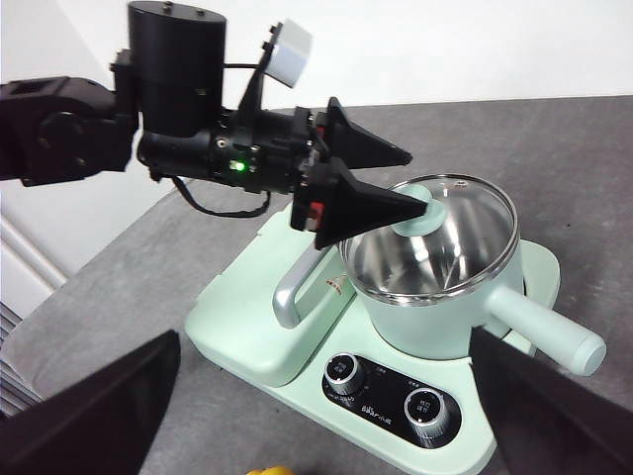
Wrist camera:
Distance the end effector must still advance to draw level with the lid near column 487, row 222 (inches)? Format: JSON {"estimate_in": 10.8}
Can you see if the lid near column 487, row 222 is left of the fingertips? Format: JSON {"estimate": false}
